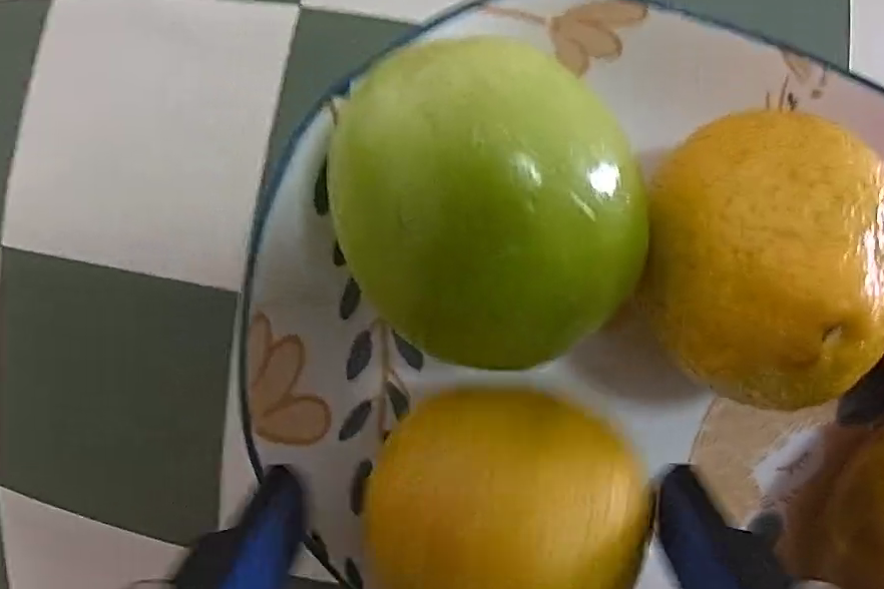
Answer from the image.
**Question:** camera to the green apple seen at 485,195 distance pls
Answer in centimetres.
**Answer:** Somewhere near 9.0 centimetres.

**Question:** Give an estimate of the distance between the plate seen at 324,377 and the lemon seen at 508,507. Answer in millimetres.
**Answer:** I get 55 millimetres.

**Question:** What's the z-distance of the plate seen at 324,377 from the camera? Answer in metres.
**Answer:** It's roughly 0.134 metres from the lens.

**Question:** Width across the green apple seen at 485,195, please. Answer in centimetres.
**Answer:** 5.1 centimetres

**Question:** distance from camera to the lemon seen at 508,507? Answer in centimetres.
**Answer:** Roughly 10.1 centimetres.

